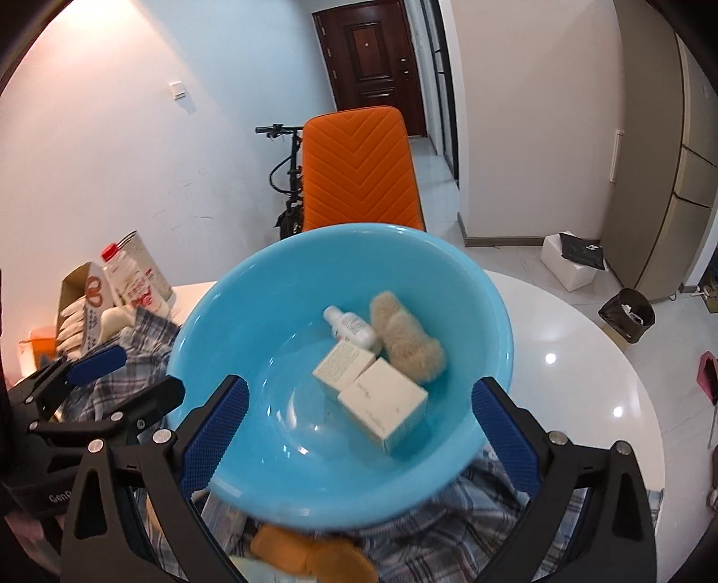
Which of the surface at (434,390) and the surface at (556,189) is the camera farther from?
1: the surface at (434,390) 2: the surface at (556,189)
2

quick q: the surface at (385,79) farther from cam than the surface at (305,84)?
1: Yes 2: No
1

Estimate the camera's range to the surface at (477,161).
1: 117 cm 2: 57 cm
1

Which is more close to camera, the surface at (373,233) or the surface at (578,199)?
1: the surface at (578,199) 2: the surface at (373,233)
2

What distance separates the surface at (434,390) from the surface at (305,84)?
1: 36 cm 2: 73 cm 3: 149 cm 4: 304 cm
4

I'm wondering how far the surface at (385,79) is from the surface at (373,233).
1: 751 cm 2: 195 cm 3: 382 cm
3

